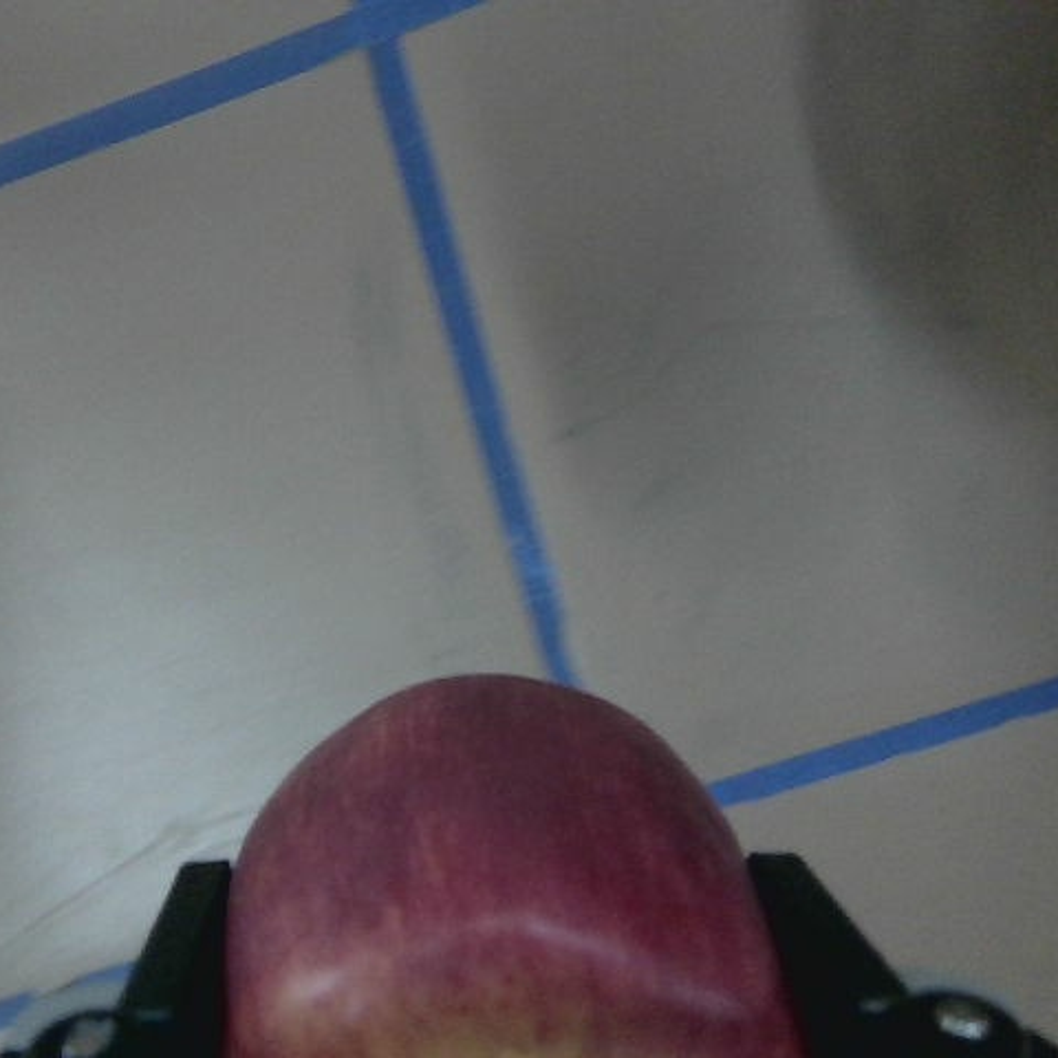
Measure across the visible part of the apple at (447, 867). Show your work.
Physical span ≈ 6.5 cm
Endpoints: (236, 867), (743, 867)
Apparent span = 743 - 236 = 507 px
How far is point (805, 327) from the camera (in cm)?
28.0
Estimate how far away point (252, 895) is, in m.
0.128
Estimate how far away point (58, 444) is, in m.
0.290
